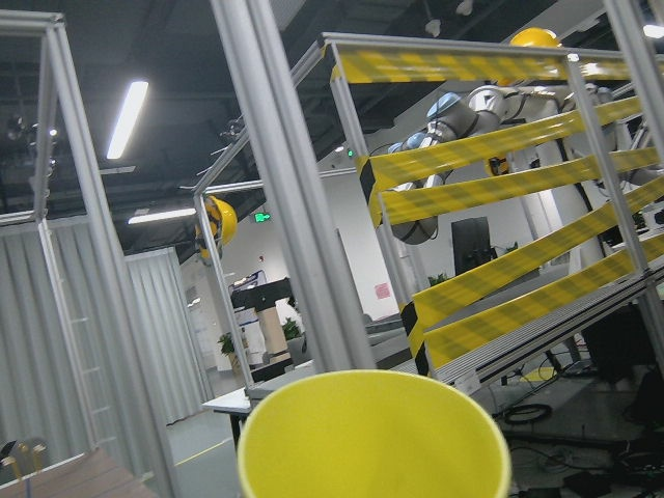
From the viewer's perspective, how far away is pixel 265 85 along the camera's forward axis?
0.326 meters

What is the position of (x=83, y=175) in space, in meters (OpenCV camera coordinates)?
(-0.436, -0.132, 0.843)

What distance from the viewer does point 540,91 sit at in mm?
1938

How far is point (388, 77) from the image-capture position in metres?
1.368

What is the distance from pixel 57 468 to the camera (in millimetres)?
1668

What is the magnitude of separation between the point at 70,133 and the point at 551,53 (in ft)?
5.608

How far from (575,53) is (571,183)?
571 mm

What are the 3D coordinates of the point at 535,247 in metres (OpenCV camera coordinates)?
(0.652, -0.011, 1.543)

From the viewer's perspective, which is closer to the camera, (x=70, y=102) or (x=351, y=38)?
(x=70, y=102)

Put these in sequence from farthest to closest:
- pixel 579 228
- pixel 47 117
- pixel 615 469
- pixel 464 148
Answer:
pixel 615 469 → pixel 579 228 → pixel 464 148 → pixel 47 117

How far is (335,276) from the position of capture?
31.6cm

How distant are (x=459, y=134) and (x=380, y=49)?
0.495 metres

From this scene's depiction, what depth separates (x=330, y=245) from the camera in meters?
0.320

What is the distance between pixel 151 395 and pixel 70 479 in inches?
34.52

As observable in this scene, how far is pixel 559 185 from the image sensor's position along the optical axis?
1.709m

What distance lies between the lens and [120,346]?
81.7 centimetres

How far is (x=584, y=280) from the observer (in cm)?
164.1

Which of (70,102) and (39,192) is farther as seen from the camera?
(39,192)

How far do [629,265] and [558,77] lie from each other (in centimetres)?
77.4

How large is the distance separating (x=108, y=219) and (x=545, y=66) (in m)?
1.690

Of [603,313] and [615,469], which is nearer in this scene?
[603,313]

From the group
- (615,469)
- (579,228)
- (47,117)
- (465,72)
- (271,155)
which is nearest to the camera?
(271,155)

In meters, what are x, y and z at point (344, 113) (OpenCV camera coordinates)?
(0.032, -0.349, 1.223)
